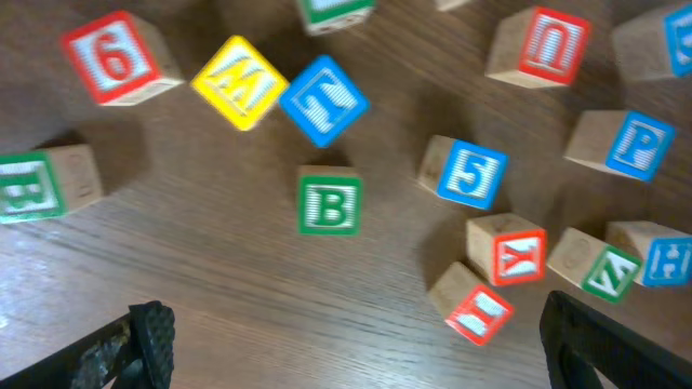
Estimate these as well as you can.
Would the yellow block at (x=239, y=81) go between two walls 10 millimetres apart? Nope
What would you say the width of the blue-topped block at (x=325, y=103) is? 31 millimetres
